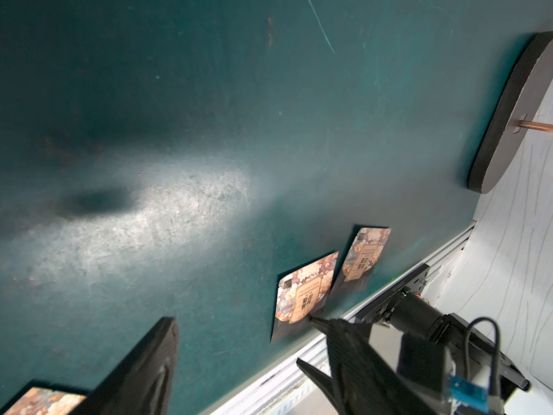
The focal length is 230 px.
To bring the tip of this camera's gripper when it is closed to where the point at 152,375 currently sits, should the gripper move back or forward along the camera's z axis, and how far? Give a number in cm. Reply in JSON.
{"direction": "back", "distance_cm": 2.6}

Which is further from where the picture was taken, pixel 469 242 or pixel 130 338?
pixel 469 242

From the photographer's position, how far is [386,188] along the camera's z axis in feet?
0.88

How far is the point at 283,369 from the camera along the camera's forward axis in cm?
30.1

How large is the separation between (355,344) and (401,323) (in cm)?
40.3

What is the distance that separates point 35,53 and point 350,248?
0.28 m

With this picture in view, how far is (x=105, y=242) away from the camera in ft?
0.37

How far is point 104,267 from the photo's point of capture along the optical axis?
118 mm

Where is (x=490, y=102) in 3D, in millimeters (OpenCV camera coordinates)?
(289, -133, 342)

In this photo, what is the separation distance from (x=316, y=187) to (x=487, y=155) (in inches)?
13.43

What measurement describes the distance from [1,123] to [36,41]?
31mm

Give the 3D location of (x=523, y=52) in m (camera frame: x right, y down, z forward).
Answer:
(0.319, -0.189, 0.331)

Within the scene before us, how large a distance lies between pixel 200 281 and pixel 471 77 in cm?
34.9

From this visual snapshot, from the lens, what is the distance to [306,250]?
22.5 centimetres

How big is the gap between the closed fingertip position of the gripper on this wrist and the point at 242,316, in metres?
0.12

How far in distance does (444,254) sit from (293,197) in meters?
0.49

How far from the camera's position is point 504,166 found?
1.432 feet

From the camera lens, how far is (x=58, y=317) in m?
0.11

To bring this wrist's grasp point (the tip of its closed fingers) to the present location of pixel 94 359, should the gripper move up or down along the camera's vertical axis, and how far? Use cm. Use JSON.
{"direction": "down", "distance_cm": 4.1}

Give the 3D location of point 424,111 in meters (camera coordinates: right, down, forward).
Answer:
(0.149, -0.091, 0.249)

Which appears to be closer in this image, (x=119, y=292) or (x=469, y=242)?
(x=119, y=292)

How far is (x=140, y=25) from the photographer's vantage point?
0.289 ft

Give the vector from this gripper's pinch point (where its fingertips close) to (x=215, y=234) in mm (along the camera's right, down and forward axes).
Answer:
(-32, -30, 58)

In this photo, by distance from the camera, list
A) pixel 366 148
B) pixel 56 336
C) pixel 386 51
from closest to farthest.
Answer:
1. pixel 56 336
2. pixel 386 51
3. pixel 366 148

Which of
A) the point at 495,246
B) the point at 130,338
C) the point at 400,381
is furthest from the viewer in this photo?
the point at 495,246

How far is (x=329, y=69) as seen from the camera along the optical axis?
0.15 meters

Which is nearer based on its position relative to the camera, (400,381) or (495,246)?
(400,381)
